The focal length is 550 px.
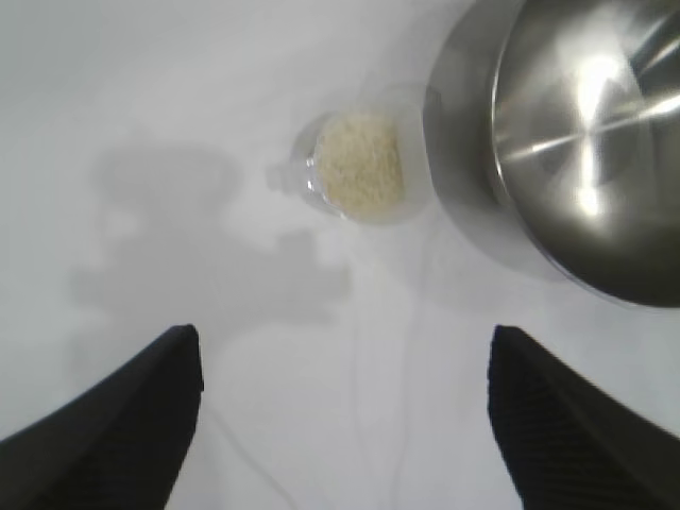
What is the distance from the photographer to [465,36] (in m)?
0.36

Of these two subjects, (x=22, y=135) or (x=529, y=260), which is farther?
(x=529, y=260)

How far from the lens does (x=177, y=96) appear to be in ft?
1.11

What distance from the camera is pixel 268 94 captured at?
34.7 cm

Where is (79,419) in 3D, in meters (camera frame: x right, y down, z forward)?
(-0.040, 0.027, 0.082)

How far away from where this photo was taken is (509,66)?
13.97 inches

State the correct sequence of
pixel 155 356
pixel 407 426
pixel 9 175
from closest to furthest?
pixel 155 356, pixel 9 175, pixel 407 426

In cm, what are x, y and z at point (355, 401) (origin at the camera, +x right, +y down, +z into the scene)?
(0.4, 10.9, 37.2)

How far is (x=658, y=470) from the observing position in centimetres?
7.0

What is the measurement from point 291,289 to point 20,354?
0.17 metres

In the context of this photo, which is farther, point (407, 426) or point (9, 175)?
point (407, 426)

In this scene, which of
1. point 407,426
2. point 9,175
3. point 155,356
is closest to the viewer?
point 155,356

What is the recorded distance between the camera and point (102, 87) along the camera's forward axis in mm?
332

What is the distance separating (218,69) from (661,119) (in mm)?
292

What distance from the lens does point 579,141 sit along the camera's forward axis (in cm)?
37.1

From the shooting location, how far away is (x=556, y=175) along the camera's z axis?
1.219 feet

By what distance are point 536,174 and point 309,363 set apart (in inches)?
7.76

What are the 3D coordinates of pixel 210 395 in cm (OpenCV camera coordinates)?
(-8.9, 10.1, 35.5)

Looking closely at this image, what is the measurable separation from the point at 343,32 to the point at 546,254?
187 millimetres

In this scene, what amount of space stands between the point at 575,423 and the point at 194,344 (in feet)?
0.25

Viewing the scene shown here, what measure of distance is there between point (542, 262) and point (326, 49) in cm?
20.6

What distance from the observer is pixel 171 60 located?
33.7 centimetres
